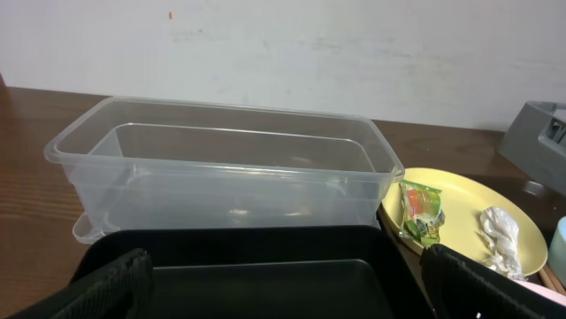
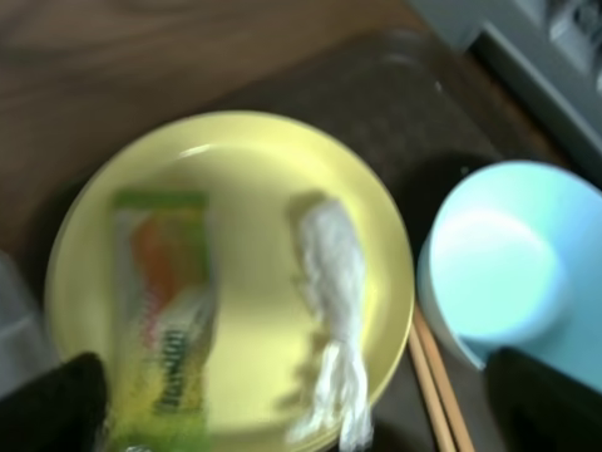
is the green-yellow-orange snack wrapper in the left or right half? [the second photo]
left
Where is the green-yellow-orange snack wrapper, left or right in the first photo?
right
